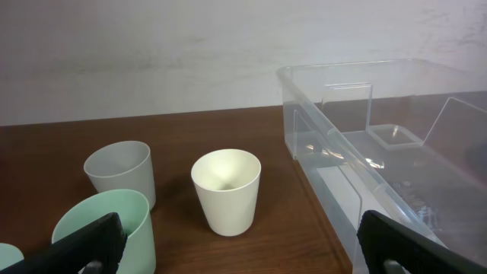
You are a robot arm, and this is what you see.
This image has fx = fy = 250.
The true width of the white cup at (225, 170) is 64 mm.
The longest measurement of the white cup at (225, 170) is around 102 mm.
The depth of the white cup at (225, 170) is 314 mm.
